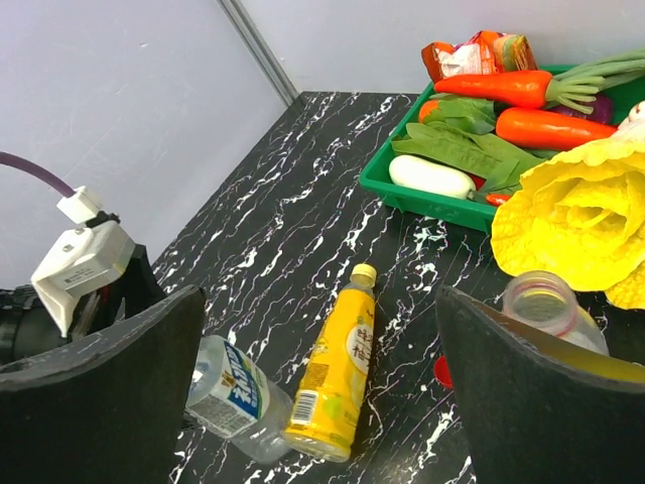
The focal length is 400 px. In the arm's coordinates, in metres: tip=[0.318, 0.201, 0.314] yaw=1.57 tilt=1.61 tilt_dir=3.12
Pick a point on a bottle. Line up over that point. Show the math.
Bottle: at (234, 400)
Going straight down, the gripper lands at: (478, 473)
Offset right in the image ≈ -0.188 m
Offset up in the image ≈ 0.058 m
Image right, in the arm's axes = (cos(yaw), sin(yaw)) = (cos(1.57), sin(1.57)) = (0.001, 1.000)
Image up, in the arm's axes = (-sin(yaw), cos(yaw)) = (-1.000, 0.001)
Move = offset right × image right + offset up × image up = -0.188 × (0.001, 1.000) + 0.058 × (-1.000, 0.001) = (-0.058, -0.188) m
Goal = tip + move = (0.318, 0.201) + (-0.058, -0.188) = (0.260, 0.013) m
Length of the move = √((-0.058)² + (-0.188)²) = 0.197 m
Lined up already (within 0.02 m)? 0.197 ≥ 0.02, so no
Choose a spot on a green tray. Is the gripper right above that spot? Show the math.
Green tray: at (476, 216)
Going straight down, the gripper lands at: (478, 473)
Offset right in the image ≈ 0.071 m
Offset up in the image ≈ 0.245 m
Image right, in the arm's axes = (cos(yaw), sin(yaw)) = (cos(1.57), sin(1.57)) = (0.001, 1.000)
Image up, in the arm's axes = (-sin(yaw), cos(yaw)) = (-1.000, 0.001)
Move = offset right × image right + offset up × image up = 0.071 × (0.001, 1.000) + 0.245 × (-1.000, 0.001) = (-0.245, 0.071) m
Goal = tip + move = (0.318, 0.201) + (-0.245, 0.071) = (0.073, 0.272) m
Length of the move = √((-0.245)² + 0.071²) = 0.255 m
Lined up (within 0.02 m)? 0.255 ≥ 0.02, so no
